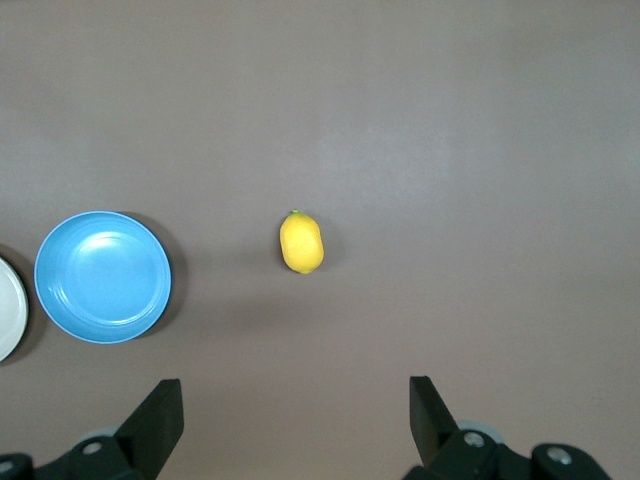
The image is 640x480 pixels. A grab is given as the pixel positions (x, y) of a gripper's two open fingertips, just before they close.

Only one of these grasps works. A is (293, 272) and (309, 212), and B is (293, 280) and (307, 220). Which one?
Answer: A

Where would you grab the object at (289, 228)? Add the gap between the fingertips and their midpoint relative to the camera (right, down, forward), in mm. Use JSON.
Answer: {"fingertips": [[275, 247], [327, 235]], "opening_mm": 78, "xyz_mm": [-30, 0, 562]}

